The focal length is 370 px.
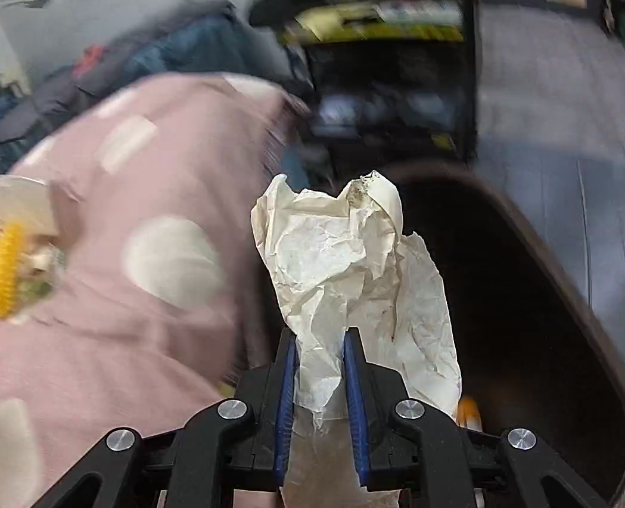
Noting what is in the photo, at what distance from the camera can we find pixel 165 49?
0.852m

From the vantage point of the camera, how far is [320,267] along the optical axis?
125 millimetres

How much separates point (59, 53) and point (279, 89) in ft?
7.487

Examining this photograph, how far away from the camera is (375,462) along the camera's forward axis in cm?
6.2

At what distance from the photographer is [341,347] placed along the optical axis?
0.371 ft

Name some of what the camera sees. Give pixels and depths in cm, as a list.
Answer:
- crumpled white paper wrapper (356,282): 12.6 cm
- dark round bin (559,342): 20.2 cm

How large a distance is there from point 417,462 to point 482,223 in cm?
24.8

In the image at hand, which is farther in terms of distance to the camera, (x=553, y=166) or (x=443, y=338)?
(x=553, y=166)

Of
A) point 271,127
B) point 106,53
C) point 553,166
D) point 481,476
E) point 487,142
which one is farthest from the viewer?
point 487,142

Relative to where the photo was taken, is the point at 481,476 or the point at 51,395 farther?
the point at 51,395

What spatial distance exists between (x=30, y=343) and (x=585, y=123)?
85.82 inches

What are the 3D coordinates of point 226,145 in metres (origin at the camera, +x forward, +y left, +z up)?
(0.332, 0.082, 0.103)

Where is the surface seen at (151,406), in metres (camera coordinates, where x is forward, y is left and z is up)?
(0.154, 0.078, -0.073)

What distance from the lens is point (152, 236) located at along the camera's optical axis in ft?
0.757

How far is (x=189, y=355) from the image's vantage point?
189 mm

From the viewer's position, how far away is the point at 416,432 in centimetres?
6.7

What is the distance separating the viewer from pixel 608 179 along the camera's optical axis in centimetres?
103.4

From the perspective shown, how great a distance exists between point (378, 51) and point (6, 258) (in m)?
0.713
